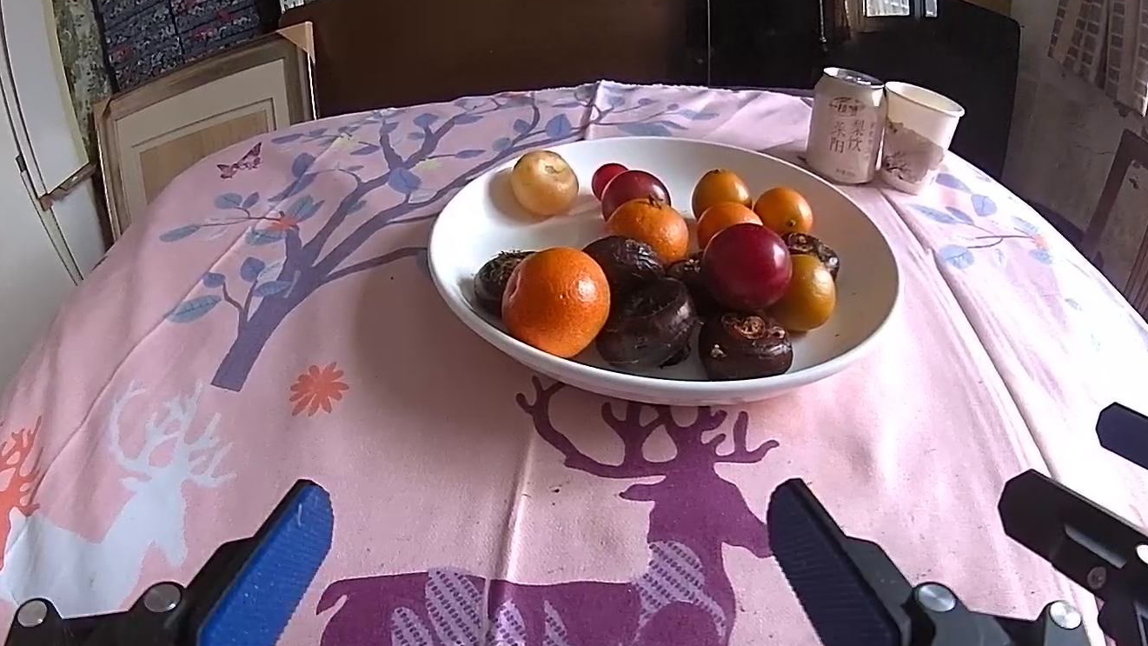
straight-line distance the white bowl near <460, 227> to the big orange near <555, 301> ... 4.8 inches
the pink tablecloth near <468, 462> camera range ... 8.2 inches
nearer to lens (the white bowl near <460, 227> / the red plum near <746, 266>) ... the red plum
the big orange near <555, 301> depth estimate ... 7.9 inches
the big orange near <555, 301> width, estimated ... 1.6 inches
